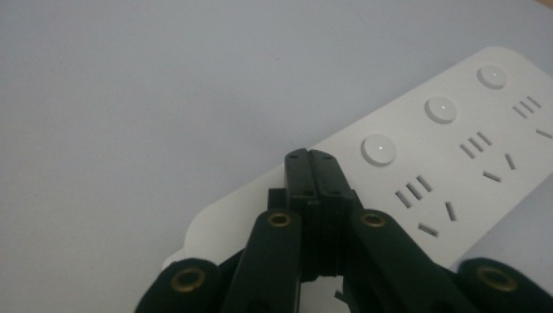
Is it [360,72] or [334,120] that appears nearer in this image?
[334,120]

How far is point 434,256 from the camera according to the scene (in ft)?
0.350

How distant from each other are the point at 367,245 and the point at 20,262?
0.142 metres

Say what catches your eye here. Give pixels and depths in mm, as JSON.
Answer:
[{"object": "strip", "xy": [455, 162], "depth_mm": 127}]

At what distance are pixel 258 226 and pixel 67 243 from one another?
10.6 centimetres

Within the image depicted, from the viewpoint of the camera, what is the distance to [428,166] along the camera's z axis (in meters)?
0.125

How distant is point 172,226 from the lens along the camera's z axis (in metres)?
0.132

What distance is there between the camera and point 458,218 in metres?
0.114

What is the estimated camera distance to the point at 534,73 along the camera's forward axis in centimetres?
15.9

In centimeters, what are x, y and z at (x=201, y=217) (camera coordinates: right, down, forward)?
(-2.8, 2.3, 10.7)

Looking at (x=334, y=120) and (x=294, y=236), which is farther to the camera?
(x=334, y=120)

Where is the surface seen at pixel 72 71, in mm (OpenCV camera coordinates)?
(-121, -51, 167)

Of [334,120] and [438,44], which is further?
[438,44]

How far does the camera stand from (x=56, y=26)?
7.20 inches

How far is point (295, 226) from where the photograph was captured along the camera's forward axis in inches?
2.68

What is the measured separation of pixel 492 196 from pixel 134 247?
0.516ft

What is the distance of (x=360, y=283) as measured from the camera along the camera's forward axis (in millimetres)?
65
